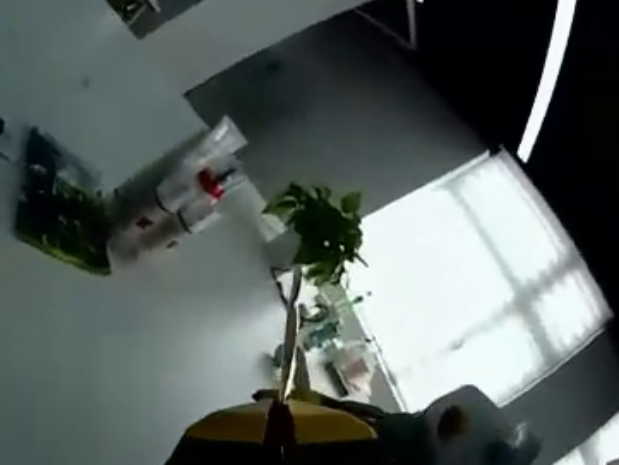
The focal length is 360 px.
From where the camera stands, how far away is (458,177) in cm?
274.2

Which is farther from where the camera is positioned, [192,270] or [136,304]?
[192,270]

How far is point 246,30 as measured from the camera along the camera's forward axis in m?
2.573

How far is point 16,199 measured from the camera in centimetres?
23.2

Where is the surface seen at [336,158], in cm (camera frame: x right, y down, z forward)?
(23.2, -60.8, 295.9)

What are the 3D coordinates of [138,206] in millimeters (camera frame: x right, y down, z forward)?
(-177, -27, 345)

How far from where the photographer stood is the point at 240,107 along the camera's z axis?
3.301 meters

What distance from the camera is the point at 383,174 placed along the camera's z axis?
2.853 m

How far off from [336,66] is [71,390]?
3.571 metres

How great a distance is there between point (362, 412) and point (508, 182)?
291.9 cm

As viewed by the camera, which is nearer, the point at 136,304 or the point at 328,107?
the point at 136,304

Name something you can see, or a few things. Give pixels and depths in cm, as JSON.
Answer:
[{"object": "potted plant", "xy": [319, 230], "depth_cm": 122.6}, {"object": "sachet", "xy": [352, 369], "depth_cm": 139.6}]

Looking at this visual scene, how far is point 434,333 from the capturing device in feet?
7.777

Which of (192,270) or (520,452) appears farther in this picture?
(192,270)

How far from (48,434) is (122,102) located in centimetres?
58.7

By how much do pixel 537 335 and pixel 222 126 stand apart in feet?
8.846

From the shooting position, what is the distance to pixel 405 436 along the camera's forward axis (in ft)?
0.762

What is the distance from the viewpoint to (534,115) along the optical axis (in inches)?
75.86
